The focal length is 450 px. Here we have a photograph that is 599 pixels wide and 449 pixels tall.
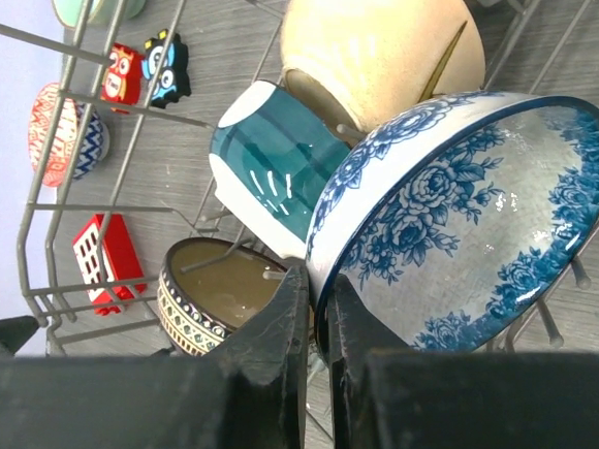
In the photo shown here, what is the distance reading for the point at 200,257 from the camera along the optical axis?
308mm

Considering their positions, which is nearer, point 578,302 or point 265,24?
point 578,302

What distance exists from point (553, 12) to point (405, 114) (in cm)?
19.6

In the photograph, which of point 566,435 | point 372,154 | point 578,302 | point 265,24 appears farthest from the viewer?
point 265,24

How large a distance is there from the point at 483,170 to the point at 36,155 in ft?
1.811

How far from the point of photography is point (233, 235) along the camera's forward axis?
1.395 feet

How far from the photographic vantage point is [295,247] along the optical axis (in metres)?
0.231

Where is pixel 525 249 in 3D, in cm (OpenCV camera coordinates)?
(9.5, 1.0, 18.0)

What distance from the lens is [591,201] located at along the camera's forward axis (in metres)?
0.157

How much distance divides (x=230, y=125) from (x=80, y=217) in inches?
17.59

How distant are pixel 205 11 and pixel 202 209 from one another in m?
0.195

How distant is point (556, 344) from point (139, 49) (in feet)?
1.633

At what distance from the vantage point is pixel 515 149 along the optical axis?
0.509 feet

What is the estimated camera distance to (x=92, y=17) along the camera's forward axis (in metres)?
0.463

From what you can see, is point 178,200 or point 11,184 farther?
point 11,184

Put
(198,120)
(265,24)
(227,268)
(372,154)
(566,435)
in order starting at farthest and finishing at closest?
(198,120) → (265,24) → (227,268) → (372,154) → (566,435)

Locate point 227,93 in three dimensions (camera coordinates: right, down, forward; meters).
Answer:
(-0.067, -0.124, 0.429)

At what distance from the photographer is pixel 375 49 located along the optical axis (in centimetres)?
20.0

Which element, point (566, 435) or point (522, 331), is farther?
point (522, 331)

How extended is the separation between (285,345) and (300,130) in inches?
5.78

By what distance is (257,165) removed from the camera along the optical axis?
0.714 feet

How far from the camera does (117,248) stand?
512 mm

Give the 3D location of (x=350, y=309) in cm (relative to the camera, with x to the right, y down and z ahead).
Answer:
(1.2, 2.0, 10.5)
